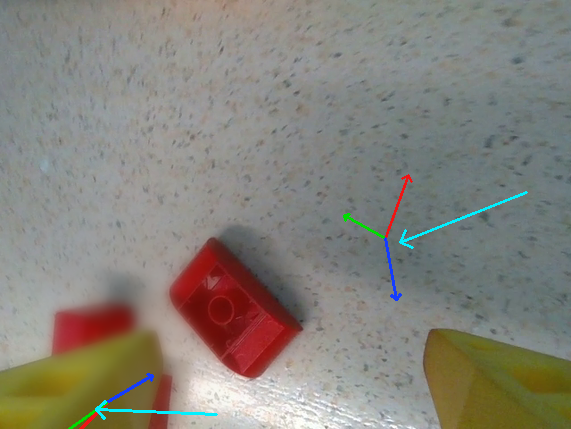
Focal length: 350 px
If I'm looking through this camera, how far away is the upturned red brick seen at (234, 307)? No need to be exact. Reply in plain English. The upturned red brick seen at (234, 307) is at a depth of 15 cm.
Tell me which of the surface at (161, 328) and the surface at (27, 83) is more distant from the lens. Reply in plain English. Of the pair the surface at (161, 328) and the surface at (27, 83), the one farther out is the surface at (27, 83).
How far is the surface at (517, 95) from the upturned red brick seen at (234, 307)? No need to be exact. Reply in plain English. The 3D distance between the surface at (517, 95) and the upturned red brick seen at (234, 307) comes to 15 cm.
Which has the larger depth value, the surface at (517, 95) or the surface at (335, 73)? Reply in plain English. When the surface at (517, 95) and the surface at (335, 73) are compared by camera distance, the farther is the surface at (335, 73).
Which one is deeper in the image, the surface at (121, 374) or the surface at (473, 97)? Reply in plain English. Seen from the camera, of the surface at (473, 97) and the surface at (121, 374) the further one is the surface at (473, 97).
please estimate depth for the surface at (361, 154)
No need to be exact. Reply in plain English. The depth of the surface at (361, 154) is 16 cm.
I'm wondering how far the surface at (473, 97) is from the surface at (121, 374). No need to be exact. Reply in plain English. The Euclidean distance from the surface at (121, 374) to the surface at (473, 97) measures 16 cm.
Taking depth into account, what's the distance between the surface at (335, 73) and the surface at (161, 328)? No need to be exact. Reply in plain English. From the surface at (335, 73) to the surface at (161, 328) it is 16 cm.
